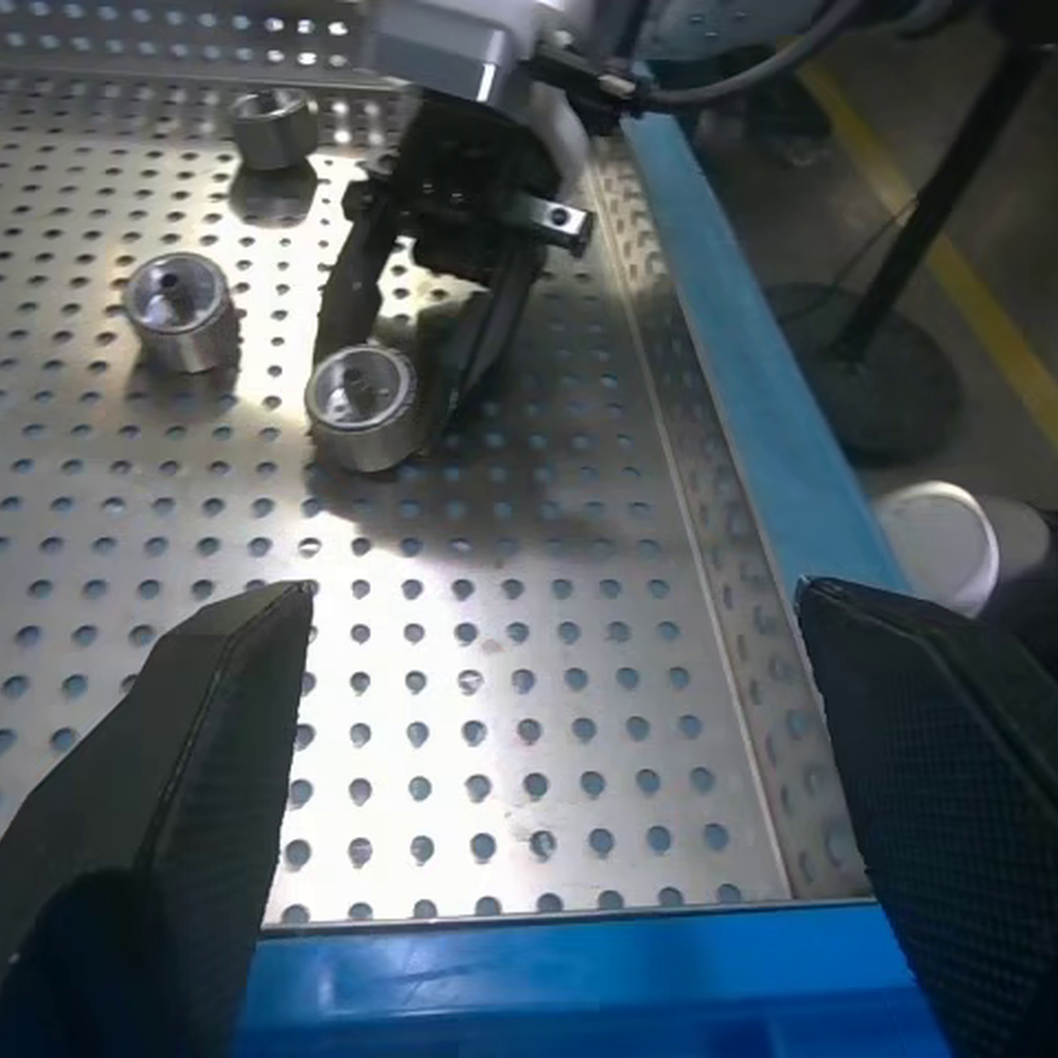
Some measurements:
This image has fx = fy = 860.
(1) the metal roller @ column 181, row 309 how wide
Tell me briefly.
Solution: I'd put it at 0.034 meters.
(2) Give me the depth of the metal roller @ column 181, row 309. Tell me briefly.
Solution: The depth is 0.286 meters.
